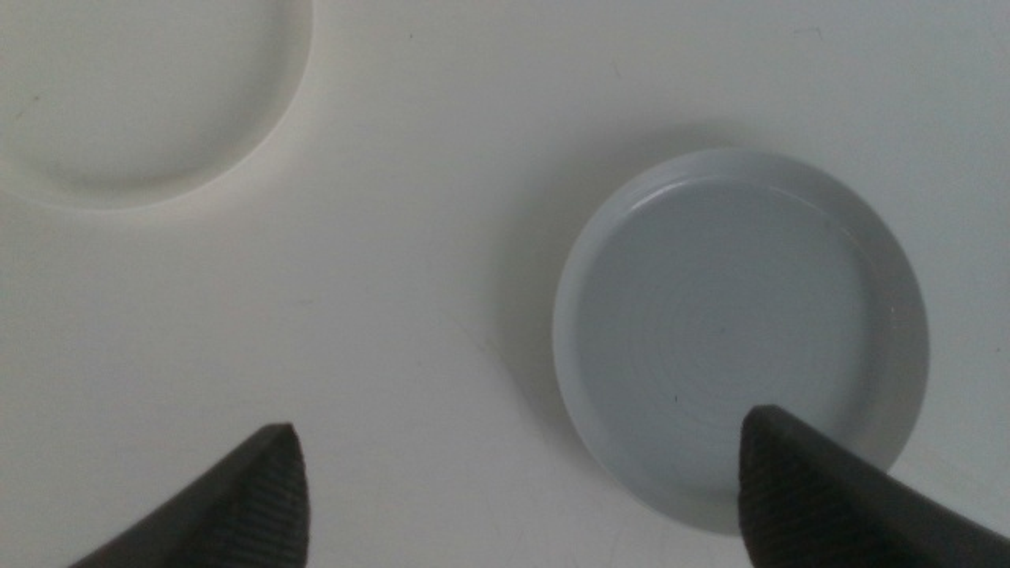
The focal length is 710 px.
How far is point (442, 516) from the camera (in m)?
0.33
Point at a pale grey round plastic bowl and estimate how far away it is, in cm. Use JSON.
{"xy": [737, 305], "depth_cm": 34.9}
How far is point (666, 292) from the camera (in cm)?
34.9
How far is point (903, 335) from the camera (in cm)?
34.4
